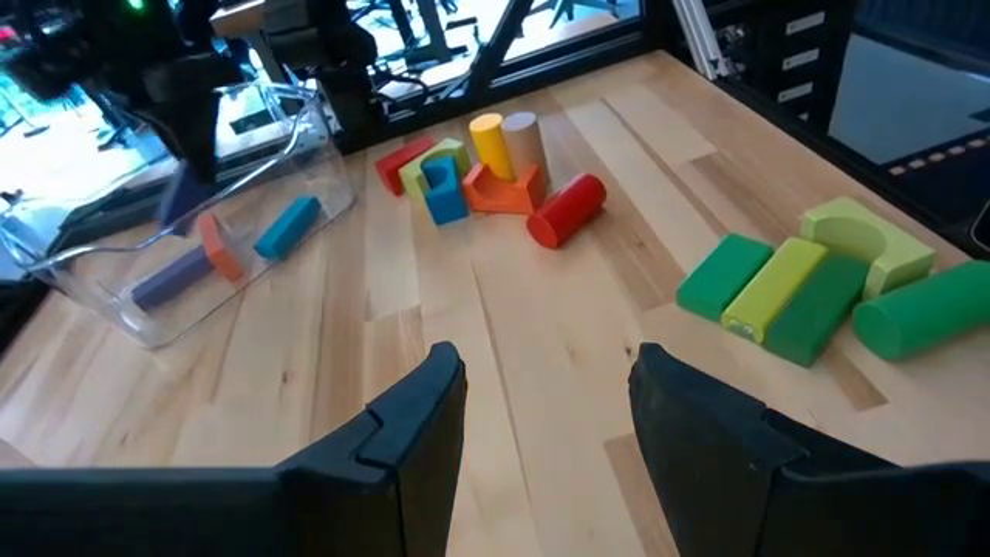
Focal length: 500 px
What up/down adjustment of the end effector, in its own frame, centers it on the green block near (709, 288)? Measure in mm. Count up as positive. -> -48
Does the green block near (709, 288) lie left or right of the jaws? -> right
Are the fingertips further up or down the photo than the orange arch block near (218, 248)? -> down
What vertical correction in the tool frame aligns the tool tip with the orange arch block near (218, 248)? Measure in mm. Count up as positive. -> -59
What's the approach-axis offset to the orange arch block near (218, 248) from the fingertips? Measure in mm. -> 303
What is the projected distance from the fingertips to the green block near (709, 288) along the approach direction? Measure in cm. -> 17.9
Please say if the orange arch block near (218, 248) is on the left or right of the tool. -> left
